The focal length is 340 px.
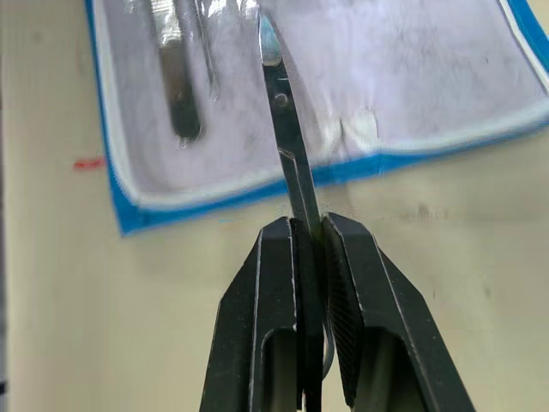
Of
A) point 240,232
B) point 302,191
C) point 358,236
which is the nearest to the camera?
point 358,236

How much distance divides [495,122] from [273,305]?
5.35 inches

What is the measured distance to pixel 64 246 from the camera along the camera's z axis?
133mm

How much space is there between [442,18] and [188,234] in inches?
5.90

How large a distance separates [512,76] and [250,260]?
0.494 feet

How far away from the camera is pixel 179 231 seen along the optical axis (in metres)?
0.133

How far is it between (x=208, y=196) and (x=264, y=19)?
83 mm

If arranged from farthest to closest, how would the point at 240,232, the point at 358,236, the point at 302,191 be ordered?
the point at 240,232, the point at 302,191, the point at 358,236

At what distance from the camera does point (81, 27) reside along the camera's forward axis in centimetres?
15.3

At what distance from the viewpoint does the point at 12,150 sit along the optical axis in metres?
0.139

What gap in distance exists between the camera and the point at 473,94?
14.5 centimetres

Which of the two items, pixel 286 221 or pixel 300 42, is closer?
pixel 286 221

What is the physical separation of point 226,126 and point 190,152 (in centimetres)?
1.8

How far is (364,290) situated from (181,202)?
89 millimetres

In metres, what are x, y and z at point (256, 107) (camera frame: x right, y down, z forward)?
(-0.007, -0.040, 0.141)

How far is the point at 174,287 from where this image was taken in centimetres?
12.9

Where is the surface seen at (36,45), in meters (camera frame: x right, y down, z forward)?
(-0.107, -0.071, 0.149)

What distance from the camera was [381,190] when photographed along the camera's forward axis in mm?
136

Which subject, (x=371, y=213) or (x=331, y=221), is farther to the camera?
(x=371, y=213)

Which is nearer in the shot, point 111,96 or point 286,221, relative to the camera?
point 286,221

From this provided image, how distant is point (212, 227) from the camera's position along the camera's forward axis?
13.2 centimetres

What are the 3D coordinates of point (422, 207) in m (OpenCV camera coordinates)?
(0.060, 0.002, 0.137)

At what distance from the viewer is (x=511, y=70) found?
14.8 centimetres
